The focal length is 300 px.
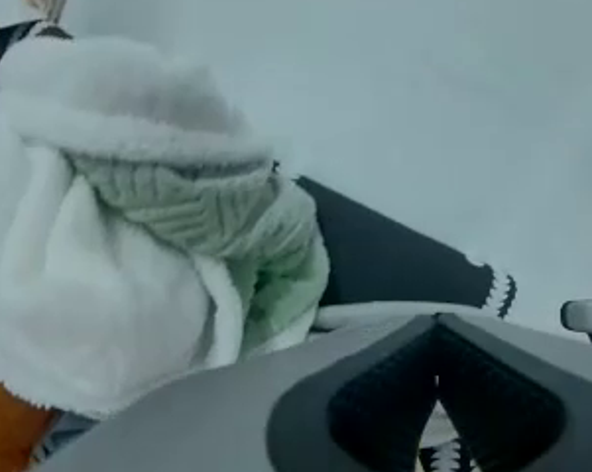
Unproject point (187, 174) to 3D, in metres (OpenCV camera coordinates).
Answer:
(-0.104, -0.055, 0.296)

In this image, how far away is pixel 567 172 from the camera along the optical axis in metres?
0.406

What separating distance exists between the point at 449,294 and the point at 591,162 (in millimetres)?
408

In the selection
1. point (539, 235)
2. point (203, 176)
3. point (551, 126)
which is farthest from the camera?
point (539, 235)

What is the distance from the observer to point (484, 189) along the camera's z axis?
0.480 metres

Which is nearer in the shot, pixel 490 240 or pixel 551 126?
pixel 551 126

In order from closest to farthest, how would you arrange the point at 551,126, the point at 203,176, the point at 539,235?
the point at 203,176, the point at 551,126, the point at 539,235

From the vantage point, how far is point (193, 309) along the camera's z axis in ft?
1.036

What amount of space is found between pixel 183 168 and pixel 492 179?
1.652ft

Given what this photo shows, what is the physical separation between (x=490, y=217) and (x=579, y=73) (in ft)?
1.147

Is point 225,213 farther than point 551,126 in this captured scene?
No

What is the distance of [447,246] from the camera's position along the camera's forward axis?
0.525 metres

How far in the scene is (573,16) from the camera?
0.896ft

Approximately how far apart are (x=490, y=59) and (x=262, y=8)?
1.436 feet

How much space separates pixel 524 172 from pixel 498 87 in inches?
7.06

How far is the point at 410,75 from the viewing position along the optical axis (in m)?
0.439

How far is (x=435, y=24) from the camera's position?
0.384 meters

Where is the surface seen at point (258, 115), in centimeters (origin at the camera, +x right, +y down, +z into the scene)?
(-8.1, -22.2, 56.1)

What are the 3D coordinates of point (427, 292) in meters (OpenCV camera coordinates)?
(0.219, 0.106, 0.489)

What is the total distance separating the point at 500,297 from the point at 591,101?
17.62 inches

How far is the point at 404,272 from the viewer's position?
505mm

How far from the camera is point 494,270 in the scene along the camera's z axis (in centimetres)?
51.2
